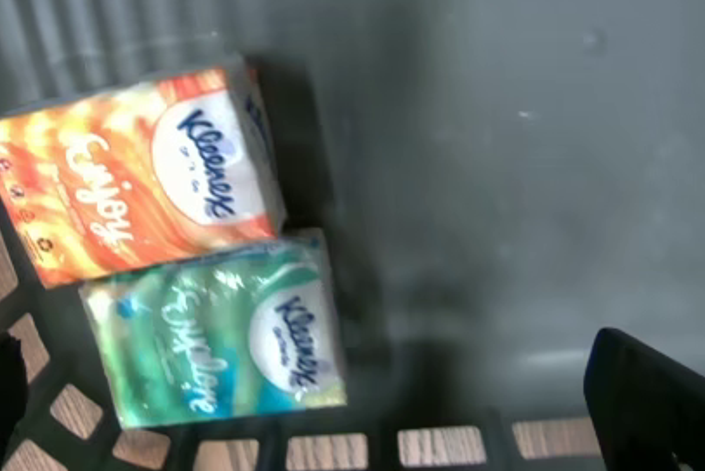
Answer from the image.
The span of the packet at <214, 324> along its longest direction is 0.072 m.
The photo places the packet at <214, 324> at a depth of 0.164 m.
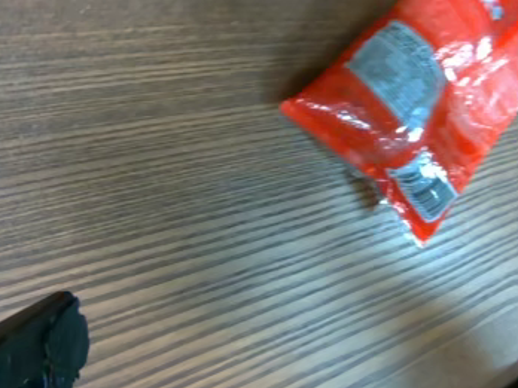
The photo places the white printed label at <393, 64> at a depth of 0.202 m.
